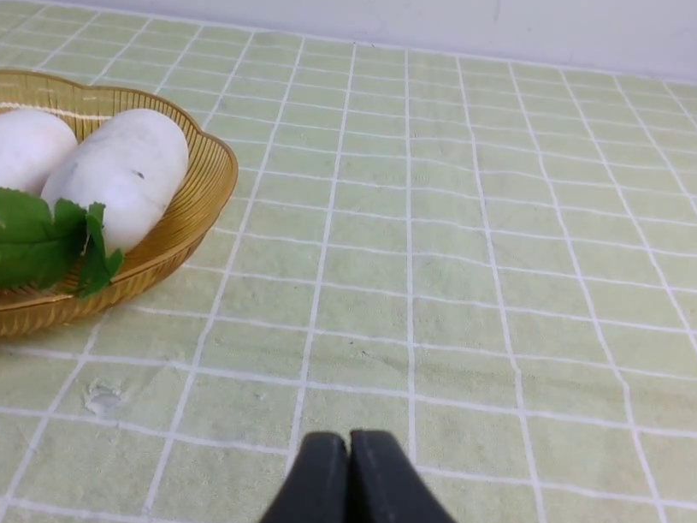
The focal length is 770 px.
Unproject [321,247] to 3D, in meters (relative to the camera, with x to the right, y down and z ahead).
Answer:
(-0.015, -0.008, 0.435)

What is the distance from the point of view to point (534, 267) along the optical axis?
445mm

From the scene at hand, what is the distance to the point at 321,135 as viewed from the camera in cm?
55.8

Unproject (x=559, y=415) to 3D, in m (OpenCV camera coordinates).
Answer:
(0.093, 0.068, 0.343)

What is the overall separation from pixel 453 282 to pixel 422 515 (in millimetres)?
337

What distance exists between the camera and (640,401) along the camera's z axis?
35.7cm

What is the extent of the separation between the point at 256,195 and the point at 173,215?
2.51 inches

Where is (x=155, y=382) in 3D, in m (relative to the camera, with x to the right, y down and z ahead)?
(-0.083, 0.052, 0.329)

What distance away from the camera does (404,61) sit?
0.710m

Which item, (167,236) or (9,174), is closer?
(9,174)

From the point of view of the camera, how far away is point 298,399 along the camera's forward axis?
0.331m

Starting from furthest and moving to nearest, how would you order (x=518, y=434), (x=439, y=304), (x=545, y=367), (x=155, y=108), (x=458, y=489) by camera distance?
1. (x=155, y=108)
2. (x=439, y=304)
3. (x=545, y=367)
4. (x=518, y=434)
5. (x=458, y=489)

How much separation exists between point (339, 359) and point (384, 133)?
25.9cm

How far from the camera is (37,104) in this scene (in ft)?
1.561

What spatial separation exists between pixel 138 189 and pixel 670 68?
566 millimetres

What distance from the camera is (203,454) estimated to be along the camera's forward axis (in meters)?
0.299

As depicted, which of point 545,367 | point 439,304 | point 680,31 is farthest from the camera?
point 680,31

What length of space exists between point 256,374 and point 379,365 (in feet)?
0.188

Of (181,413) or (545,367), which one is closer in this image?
(181,413)

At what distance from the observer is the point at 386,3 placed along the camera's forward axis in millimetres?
731

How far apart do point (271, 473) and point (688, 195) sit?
1.260ft

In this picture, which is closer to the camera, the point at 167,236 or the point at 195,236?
the point at 195,236

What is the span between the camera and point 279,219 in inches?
17.94
